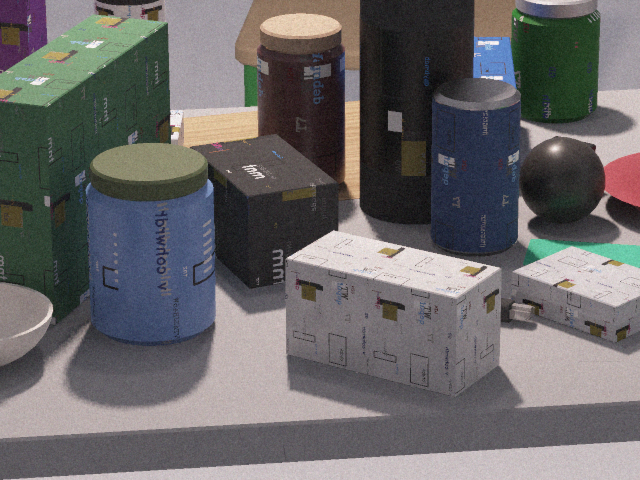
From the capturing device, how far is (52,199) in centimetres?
182.7

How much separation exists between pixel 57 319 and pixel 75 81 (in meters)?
0.168

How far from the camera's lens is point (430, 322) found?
1.737 metres

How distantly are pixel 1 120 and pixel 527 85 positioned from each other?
59.2 centimetres

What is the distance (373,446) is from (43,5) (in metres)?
0.638

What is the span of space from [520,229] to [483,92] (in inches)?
5.14

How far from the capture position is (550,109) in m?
2.250

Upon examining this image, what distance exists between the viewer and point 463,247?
1.972 metres

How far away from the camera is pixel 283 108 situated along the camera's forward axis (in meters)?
2.067

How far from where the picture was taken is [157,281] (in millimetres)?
1803

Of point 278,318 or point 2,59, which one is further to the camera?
point 2,59

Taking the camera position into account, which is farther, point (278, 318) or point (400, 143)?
point (400, 143)

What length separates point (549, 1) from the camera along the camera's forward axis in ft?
7.290

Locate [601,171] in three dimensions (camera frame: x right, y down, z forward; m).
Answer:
(0.215, -0.052, 2.018)

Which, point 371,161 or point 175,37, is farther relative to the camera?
point 175,37

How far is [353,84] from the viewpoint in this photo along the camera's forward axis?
16.850 ft

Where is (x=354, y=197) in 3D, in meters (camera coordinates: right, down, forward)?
(0.027, -0.034, 2.095)

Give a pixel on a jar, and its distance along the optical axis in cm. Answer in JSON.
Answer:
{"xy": [151, 244], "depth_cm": 179.2}
